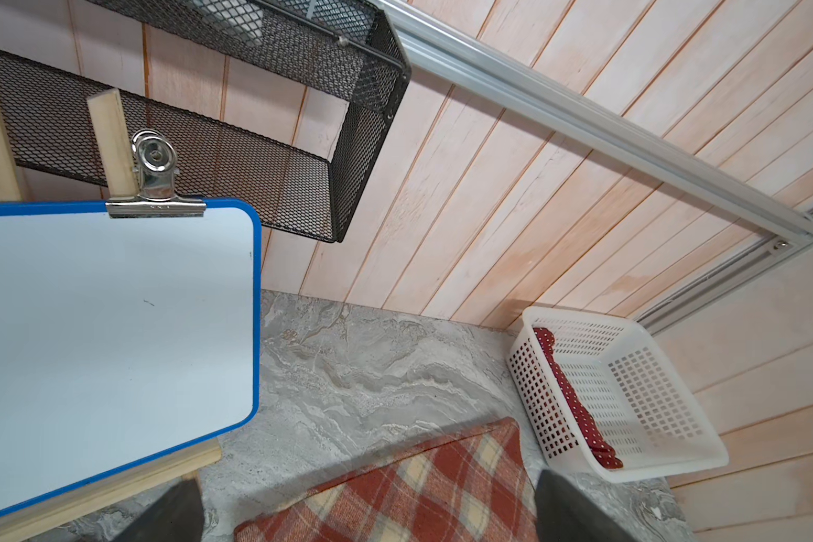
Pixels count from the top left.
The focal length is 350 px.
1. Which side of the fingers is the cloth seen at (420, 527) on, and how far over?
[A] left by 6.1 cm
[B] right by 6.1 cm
B
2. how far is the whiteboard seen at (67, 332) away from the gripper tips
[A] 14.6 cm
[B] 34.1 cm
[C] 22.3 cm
C
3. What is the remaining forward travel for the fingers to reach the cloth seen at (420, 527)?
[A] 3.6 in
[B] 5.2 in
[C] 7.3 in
C
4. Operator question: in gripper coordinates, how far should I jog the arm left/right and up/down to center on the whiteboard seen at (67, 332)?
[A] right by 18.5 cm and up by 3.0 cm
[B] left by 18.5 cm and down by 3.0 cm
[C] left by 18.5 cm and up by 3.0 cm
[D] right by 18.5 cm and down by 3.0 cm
B
